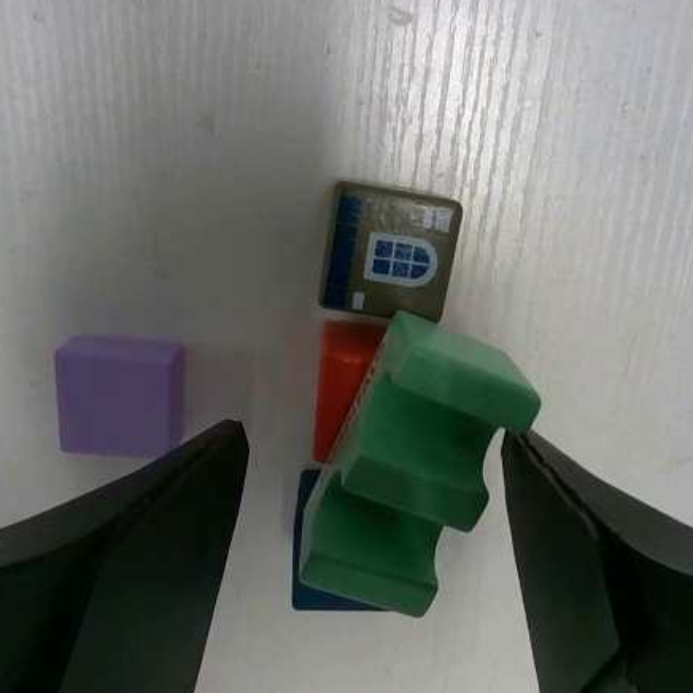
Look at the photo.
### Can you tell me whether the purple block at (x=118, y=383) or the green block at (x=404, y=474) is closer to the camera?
green block

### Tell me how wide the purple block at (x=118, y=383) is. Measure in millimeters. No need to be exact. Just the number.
31

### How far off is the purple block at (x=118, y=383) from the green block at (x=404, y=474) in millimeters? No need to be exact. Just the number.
84

